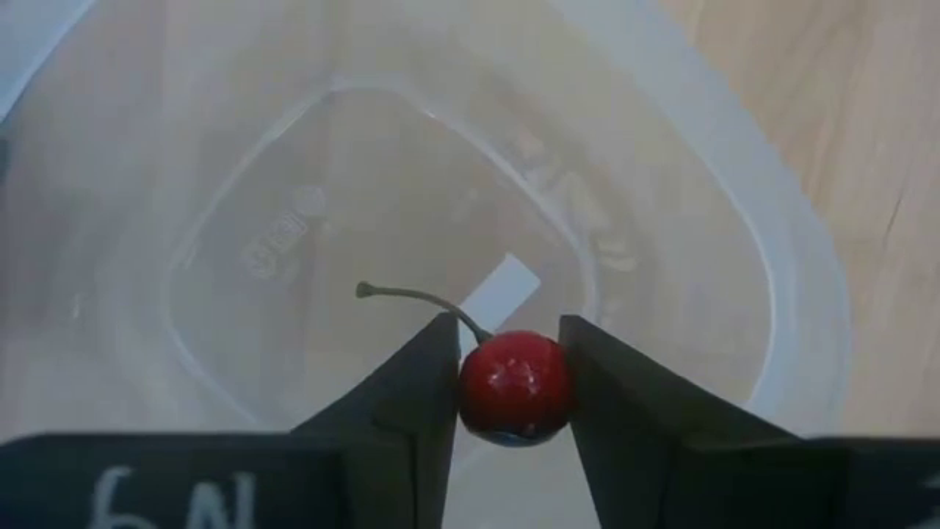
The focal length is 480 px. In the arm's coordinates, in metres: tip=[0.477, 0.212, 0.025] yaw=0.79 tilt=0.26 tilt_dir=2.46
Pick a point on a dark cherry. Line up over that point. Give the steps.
Dark cherry: pixel (517, 388)
Going straight down, the gripper lands at: (517, 347)
Error right in the picture ≈ -0.001 m
Error up in the picture ≈ -0.002 m
Picture right, in the arm's axes = (cos(yaw), sin(yaw)) = (cos(0.79), sin(0.79)) = (0.704, 0.710)
Picture up, in the arm's axes = (-sin(yaw), cos(yaw)) = (-0.710, 0.704)
Move = error right · picture right + error up · picture up = -0.001 · (0.704, 0.710) + (-0.002) · (-0.710, 0.704) = (0.001, -0.002) m
New position = tip + move = (0.477, 0.212) + (0.001, -0.002) = (0.478, 0.210) m
Distance to move = √(0.001² + (-0.002)²) = 0.002 m
Lined up already (within 0.02 m)? 0.002 < 0.02, so yes
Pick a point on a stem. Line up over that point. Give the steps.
Stem: pixel (367, 288)
Going straight down, the gripper lands at: (517, 347)
Error right in the picture ≈ -0.041 m
Error up in the picture ≈ 0.009 m
Picture right, in the arm's axes = (cos(yaw), sin(yaw)) = (cos(0.79), sin(0.79)) = (0.704, 0.710)
Picture up, in the arm's axes = (-sin(yaw), cos(yaw)) = (-0.710, 0.704)
Move = error right · picture right + error up · picture up = -0.041 · (0.704, 0.710) + 0.009 · (-0.710, 0.704) = (-0.035, -0.023) m
New position = tip + move = (0.477, 0.212) + (-0.035, -0.023) = (0.442, 0.189) m
Distance to move = √((-0.035)² + (-0.023)²) = 0.042 m
Lined up already (within 0.02 m)? 0.042 ≥ 0.02, so no
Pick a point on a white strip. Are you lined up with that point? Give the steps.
White strip: pixel (510, 284)
Going straight down, the gripper lands at: (517, 347)
Error right in the picture ≈ 0.000 m
Error up in the picture ≈ 0.010 m
Picture right, in the arm's axes = (cos(yaw), sin(yaw)) = (cos(0.79), sin(0.79)) = (0.704, 0.710)
Picture up, in the arm's axes = (-sin(yaw), cos(yaw)) = (-0.710, 0.704)
Move = error right · picture right + error up · picture up = 0.000 · (0.704, 0.710) + 0.010 · (-0.710, 0.704) = (-0.007, 0.007) m
New position = tip + move = (0.477, 0.212) + (-0.007, 0.007) = (0.470, 0.219) m
Distance to move = √((-0.007)² + 0.007²) = 0.010 m
Lined up (within 0.02 m)? 0.010 < 0.02, so yes
